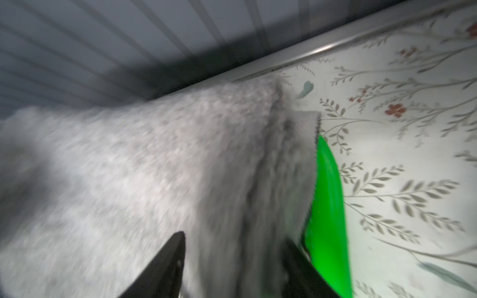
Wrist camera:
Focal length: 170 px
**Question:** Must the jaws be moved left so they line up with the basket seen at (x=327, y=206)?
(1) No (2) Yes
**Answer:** 1

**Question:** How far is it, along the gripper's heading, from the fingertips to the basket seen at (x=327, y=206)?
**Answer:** 0.013 meters.

